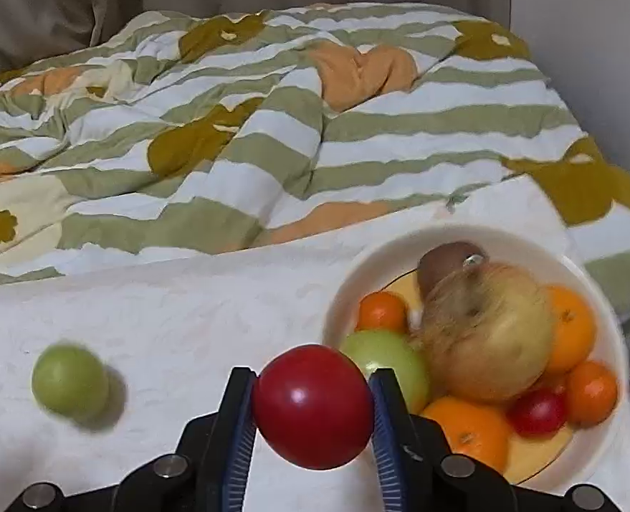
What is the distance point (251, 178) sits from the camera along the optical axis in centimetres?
57.9

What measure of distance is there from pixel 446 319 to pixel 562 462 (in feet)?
0.394

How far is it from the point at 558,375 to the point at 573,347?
0.065 feet

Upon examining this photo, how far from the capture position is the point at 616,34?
66.5 cm

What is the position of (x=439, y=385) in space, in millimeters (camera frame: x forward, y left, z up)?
(209, -63, -65)

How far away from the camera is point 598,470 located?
0.209m

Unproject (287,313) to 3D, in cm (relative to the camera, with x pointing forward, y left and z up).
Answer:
(30.7, 2.0, -4.0)

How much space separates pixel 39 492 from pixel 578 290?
308 millimetres

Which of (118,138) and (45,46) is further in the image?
(45,46)

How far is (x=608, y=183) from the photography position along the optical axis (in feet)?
1.515

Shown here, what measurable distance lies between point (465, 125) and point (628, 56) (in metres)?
0.418

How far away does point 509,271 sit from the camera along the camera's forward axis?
0.200 meters

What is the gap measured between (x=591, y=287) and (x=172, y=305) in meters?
0.302

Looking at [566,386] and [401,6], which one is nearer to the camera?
[566,386]

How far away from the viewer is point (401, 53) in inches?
31.52

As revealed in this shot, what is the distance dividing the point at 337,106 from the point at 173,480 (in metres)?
0.761

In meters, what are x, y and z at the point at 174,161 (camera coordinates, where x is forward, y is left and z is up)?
(0.680, 0.228, 0.155)

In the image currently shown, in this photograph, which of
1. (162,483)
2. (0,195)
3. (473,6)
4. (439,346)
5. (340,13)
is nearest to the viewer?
(162,483)

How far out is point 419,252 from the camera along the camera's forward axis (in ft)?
0.993

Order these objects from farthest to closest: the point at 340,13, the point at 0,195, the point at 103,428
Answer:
the point at 340,13 > the point at 0,195 > the point at 103,428

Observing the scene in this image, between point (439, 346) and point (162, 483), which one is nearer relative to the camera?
point (162, 483)

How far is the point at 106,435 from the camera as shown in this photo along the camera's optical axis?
258mm

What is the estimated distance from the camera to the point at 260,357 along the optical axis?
28.8 cm
